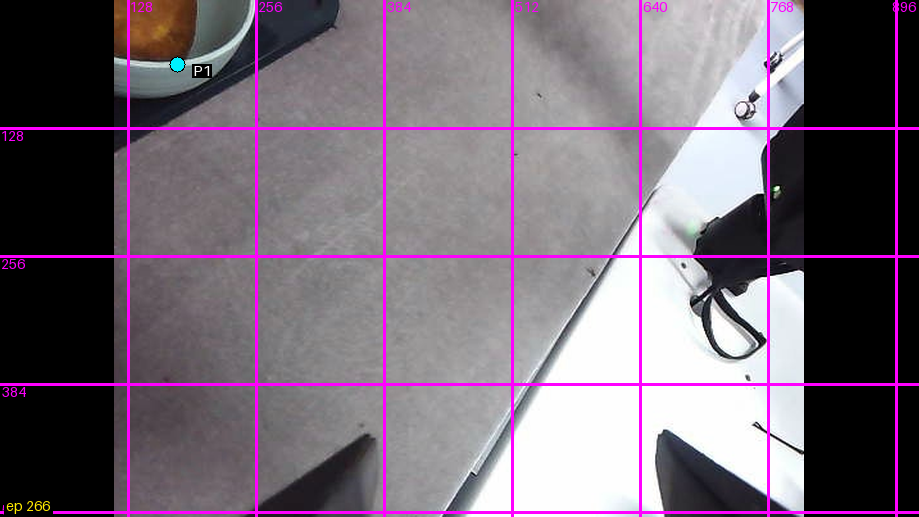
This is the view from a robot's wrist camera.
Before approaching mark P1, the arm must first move seventeen centimetres to the left and eight centimetres up.
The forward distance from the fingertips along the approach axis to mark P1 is twenty-one centimetres.
